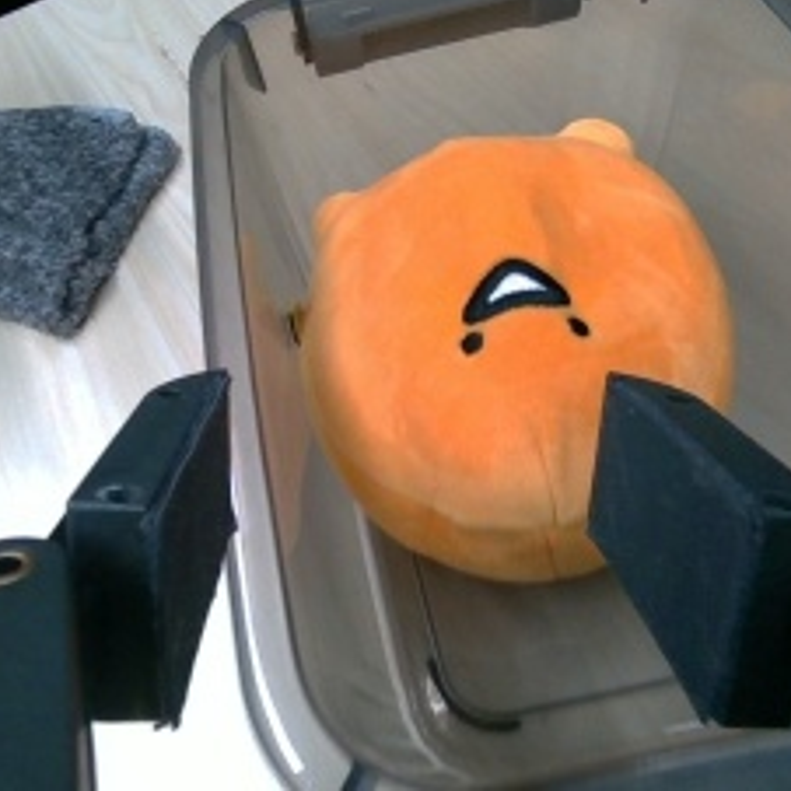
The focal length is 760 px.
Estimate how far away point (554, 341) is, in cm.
17.8
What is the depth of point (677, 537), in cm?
8.4
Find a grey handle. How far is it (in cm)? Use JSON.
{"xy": [386, 12], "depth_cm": 24.4}
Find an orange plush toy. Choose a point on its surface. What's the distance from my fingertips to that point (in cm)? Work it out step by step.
Where the fingertips would meet: at (399, 415), depth ≈ 11.2 cm
Orange plush toy: at (516, 274), depth ≈ 18.5 cm
Forward = object depth − fingertip depth = 18.5 − 11.2 = 7.3 cm
Right of the fingertips ≈ 3.4 cm
Down from the fingertips ≈ -3.0 cm
Distance = √(forward² + right² + down²) = √(7.3² + 3.4² + (-3.0)²) = 8.6 cm
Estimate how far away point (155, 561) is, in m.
0.071
